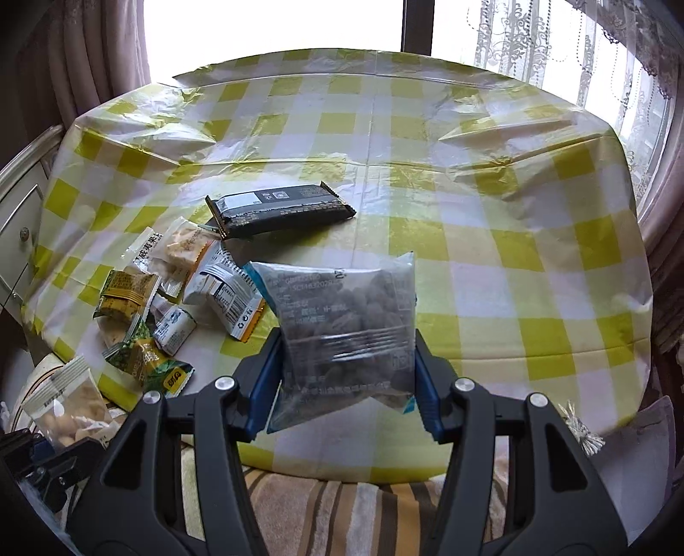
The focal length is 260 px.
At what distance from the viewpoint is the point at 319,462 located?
0.119 m

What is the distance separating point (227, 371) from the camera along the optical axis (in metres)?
0.157

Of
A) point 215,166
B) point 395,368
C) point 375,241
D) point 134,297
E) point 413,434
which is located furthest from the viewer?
point 215,166

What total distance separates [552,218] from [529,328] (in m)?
0.150

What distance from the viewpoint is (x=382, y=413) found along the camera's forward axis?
14.0 centimetres

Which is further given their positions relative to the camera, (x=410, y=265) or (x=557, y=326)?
(x=557, y=326)

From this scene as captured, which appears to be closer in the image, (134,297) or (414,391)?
(414,391)

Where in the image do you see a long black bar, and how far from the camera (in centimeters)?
[281, 207], 22.2 centimeters

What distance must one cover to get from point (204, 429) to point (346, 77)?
0.531 m

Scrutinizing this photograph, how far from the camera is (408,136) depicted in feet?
1.154

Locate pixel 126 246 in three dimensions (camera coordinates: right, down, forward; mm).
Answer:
(-269, -24, 239)

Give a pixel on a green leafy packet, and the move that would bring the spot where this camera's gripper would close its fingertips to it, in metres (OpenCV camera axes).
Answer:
(148, 364), offset (-0.134, 0.029, 0.002)

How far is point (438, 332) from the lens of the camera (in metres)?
0.178

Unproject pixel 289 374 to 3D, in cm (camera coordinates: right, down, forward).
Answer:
(-2.2, 4.2, 9.6)

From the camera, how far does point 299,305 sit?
0.322 feet

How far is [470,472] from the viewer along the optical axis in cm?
4.2

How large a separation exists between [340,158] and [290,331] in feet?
0.961

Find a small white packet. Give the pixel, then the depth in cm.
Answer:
[172, 327], 16.0 cm

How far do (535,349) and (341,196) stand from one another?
0.798 ft

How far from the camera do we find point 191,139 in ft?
1.191
